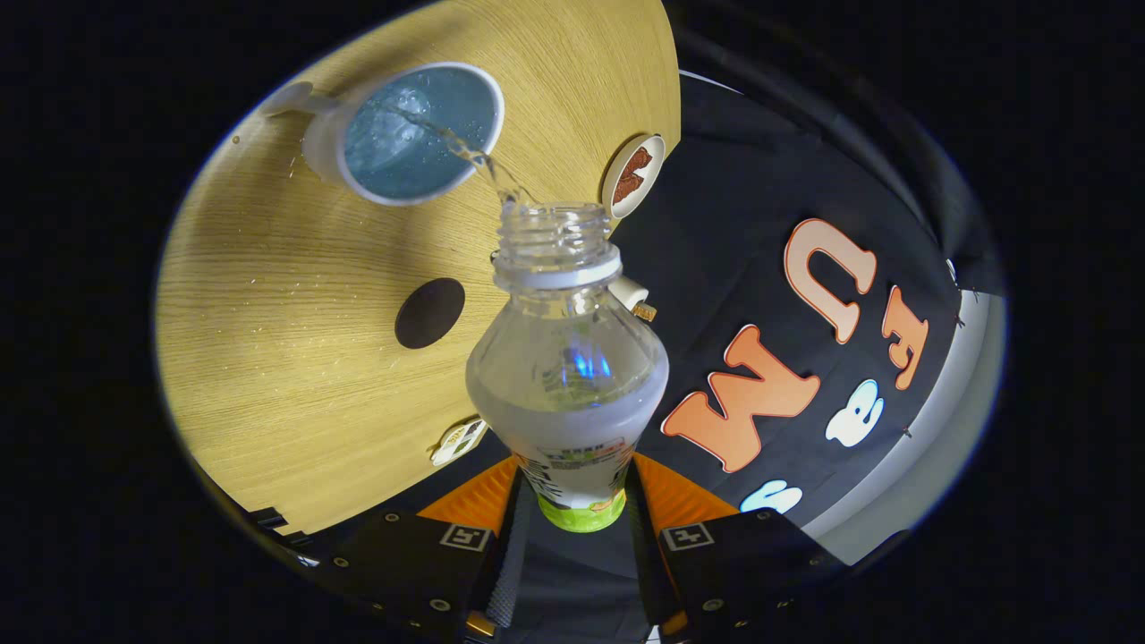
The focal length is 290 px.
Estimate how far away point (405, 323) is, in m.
0.298
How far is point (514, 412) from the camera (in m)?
0.073
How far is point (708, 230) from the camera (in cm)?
59.8
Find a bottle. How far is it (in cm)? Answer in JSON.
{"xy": [566, 369], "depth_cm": 7.3}
